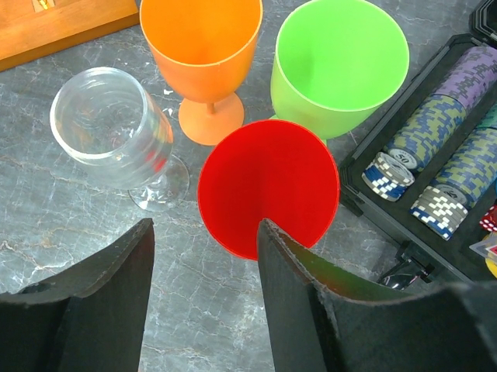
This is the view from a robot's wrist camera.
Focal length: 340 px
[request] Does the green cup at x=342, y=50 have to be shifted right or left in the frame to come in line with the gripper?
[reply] left
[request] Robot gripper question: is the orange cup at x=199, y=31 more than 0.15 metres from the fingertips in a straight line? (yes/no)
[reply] Yes
